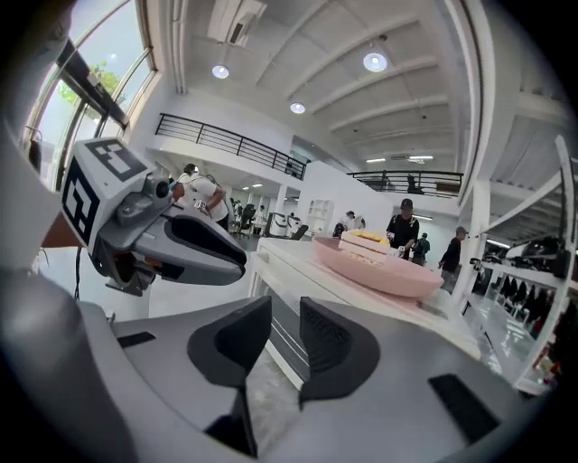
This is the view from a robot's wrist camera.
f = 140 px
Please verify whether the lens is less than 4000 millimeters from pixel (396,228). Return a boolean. True
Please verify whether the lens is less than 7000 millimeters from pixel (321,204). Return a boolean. True
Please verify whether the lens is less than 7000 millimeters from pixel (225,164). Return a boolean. True
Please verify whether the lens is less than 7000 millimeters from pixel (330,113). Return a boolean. True
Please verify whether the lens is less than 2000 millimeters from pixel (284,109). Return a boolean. False
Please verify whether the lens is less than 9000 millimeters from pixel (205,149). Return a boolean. True
